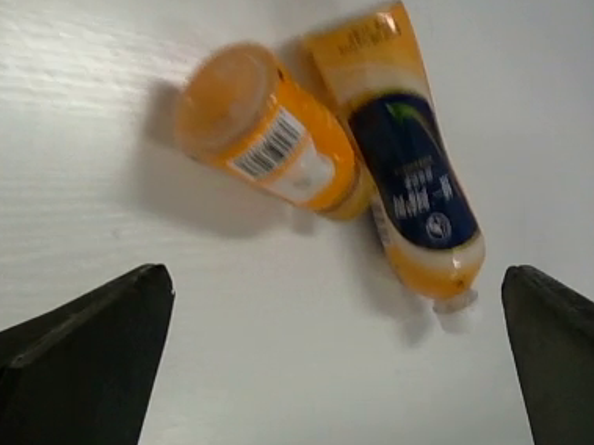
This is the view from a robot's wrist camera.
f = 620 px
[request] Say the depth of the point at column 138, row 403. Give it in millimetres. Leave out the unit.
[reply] 135
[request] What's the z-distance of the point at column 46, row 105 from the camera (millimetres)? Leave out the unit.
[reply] 282
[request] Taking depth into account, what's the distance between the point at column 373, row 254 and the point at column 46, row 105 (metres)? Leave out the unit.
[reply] 0.216
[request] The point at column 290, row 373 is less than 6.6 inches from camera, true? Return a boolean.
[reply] false
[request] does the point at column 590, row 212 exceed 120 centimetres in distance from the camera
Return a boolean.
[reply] false
